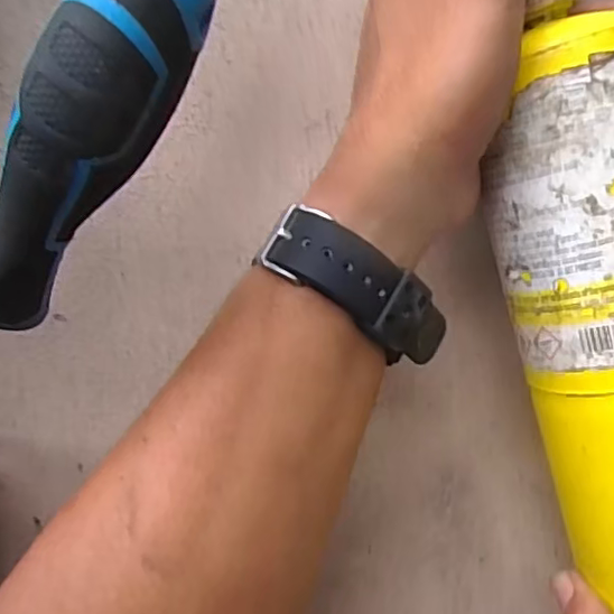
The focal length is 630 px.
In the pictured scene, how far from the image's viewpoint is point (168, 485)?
0.183 metres

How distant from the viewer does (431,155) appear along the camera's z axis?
208 mm

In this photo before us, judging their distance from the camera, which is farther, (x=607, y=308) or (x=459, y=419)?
(x=459, y=419)

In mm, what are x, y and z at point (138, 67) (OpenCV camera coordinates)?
(-38, -54, 146)

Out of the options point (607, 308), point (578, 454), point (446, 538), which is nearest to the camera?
point (607, 308)

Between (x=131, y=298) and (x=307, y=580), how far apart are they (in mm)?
141

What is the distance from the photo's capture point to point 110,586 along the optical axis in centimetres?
17.1

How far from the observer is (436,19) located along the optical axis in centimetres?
19.9

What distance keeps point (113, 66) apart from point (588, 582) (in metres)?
0.262

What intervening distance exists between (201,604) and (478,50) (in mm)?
183

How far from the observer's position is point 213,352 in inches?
7.82

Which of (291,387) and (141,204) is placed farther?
(141,204)

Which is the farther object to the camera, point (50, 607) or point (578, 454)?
point (578, 454)

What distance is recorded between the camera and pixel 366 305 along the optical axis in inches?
7.91

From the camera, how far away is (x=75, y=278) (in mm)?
275

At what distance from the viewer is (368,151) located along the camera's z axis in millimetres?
211

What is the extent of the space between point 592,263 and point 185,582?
0.168 meters

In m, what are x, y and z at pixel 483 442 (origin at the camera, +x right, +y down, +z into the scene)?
(0.085, 0.065, 0.300)

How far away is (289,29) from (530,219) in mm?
140

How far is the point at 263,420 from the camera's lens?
0.191 metres

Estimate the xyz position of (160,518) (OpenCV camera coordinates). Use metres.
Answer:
(-0.042, 0.060, 0.179)

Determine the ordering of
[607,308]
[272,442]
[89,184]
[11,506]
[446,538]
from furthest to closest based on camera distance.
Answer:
[446,538], [11,506], [607,308], [272,442], [89,184]

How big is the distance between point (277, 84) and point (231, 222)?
6.5 cm
